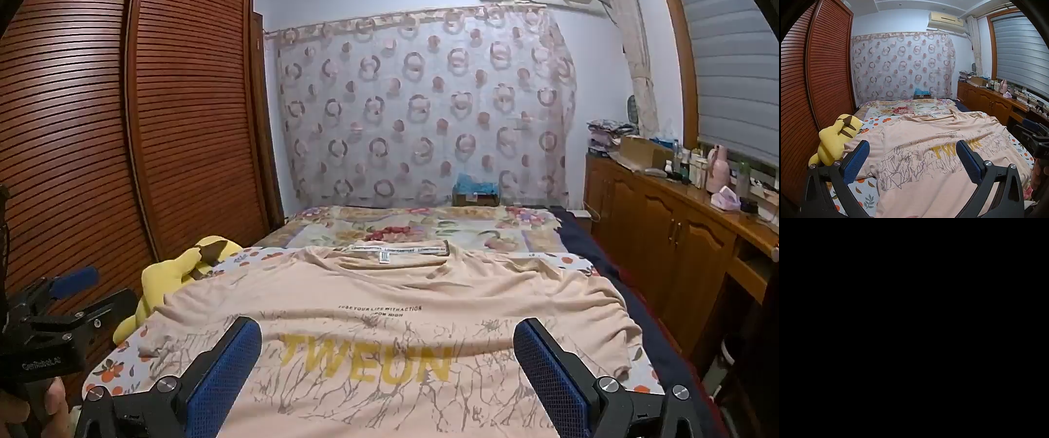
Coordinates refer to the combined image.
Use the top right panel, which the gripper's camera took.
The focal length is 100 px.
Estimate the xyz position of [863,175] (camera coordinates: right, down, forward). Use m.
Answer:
(-0.118, 0.152, 0.198)

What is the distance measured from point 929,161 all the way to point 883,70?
6.603 ft

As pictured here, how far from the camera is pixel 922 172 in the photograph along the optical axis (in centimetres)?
21.5

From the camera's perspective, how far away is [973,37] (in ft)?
4.867

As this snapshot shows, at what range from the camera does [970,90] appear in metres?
1.751

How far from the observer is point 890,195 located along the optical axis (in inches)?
6.21

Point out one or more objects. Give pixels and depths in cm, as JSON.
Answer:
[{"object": "bed", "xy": [869, 189], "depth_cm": 17.1}]

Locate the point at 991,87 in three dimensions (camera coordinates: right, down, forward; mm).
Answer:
(1434, -464, 1446)

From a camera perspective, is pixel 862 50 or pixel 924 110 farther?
pixel 862 50

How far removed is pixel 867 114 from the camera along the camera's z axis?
41.28 inches

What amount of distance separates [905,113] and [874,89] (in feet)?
4.112

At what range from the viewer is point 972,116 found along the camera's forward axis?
463 mm

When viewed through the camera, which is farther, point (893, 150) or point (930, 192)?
point (893, 150)

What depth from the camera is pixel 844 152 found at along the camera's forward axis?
26.1cm

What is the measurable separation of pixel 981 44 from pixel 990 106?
141.2cm

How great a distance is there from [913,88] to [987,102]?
145.2 centimetres

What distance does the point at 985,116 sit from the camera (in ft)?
1.454

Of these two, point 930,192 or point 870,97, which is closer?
point 930,192
